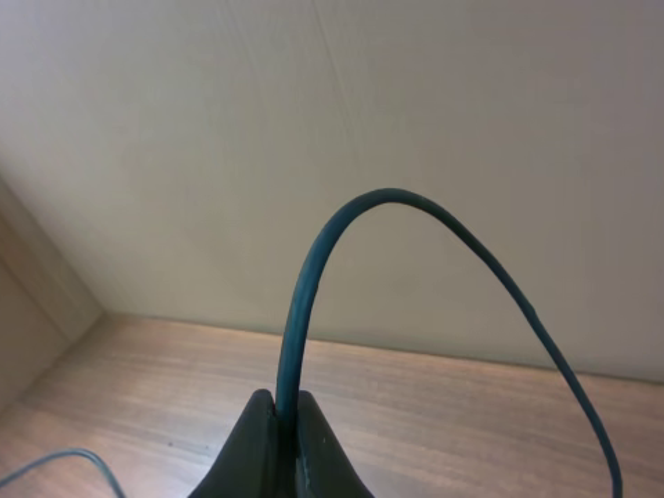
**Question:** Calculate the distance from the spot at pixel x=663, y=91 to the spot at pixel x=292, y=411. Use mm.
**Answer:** Looks like 404 mm.

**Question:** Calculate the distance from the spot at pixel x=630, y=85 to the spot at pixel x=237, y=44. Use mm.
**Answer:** Looks like 356 mm.

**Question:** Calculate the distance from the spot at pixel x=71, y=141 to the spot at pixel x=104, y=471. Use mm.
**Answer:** Looks like 535 mm.

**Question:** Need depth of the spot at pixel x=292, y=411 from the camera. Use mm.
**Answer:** Roughly 84 mm from the viewpoint.

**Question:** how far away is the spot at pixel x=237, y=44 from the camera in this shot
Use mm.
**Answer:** Close to 469 mm.

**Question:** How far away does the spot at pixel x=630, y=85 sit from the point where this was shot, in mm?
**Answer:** Roughly 366 mm.

